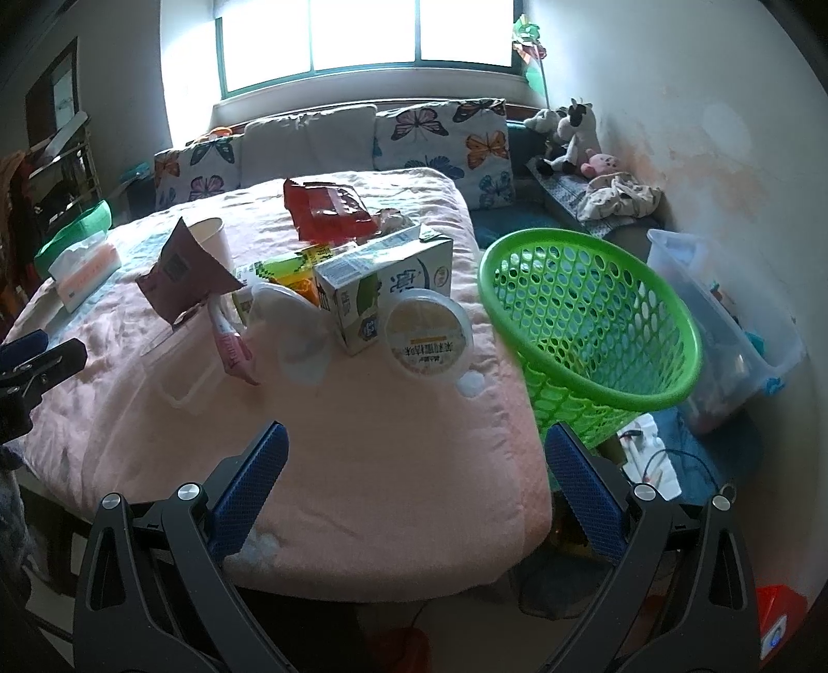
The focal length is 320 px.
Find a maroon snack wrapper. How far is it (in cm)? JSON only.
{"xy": [181, 275], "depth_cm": 20.4}
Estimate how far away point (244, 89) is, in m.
1.45
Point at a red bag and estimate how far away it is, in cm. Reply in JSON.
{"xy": [326, 207], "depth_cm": 29.8}
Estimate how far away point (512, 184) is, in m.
1.21
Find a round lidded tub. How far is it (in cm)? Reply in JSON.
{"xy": [427, 337], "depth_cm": 22.1}
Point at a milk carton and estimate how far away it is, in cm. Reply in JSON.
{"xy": [383, 290], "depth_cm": 22.6}
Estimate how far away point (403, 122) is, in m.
1.04
